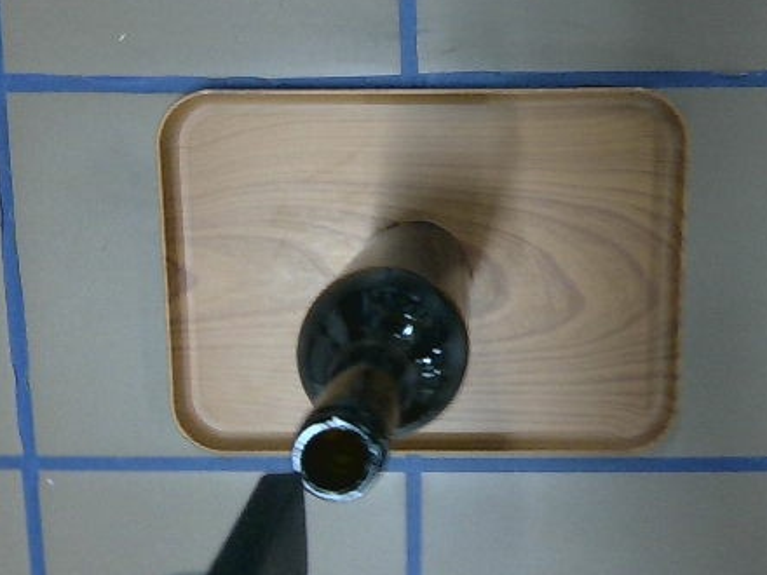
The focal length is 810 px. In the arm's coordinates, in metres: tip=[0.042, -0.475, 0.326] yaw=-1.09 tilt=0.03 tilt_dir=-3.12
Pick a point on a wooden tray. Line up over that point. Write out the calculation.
Wooden tray: pixel (560, 185)
Spot straight below the gripper: (505, 225)
Gap right in the picture ≈ 0.033 m
Gap up in the picture ≈ 0.024 m
Picture right, in the arm's axes = (cos(yaw), sin(yaw)) = (cos(-1.09), sin(-1.09)) = (0.462, -0.887)
Picture up, in the arm's axes = (-sin(yaw), cos(yaw)) = (0.887, 0.462)
Move = gap right × picture right + gap up × picture up = 0.033 × (0.462, -0.887) + 0.024 × (0.887, 0.462) = (0.037, -0.018) m
Goal = tip + move = (0.042, -0.475) + (0.037, -0.018) = (0.079, -0.493) m
Length of the move = √(0.037² + (-0.018)²) = 0.041 m
Already lined up (within 0.02 m)? 0.041 ≥ 0.02, so no
